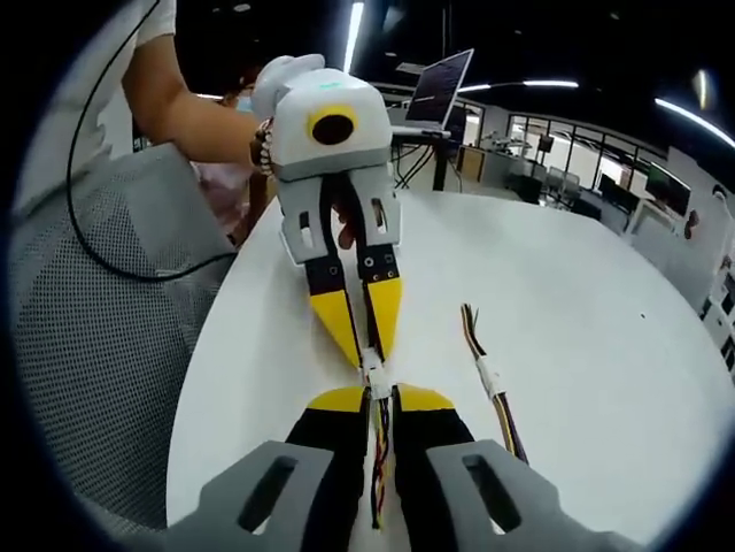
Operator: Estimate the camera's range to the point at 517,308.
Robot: 22.2 cm
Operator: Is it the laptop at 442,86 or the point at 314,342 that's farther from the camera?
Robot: The laptop at 442,86
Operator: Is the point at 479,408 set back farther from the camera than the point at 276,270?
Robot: No
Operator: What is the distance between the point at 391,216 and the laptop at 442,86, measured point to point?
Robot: 58.7 cm
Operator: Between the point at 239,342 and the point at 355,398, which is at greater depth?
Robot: The point at 239,342
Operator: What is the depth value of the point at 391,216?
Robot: 15.1 cm
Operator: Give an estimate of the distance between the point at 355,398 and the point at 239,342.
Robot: 12.2 cm
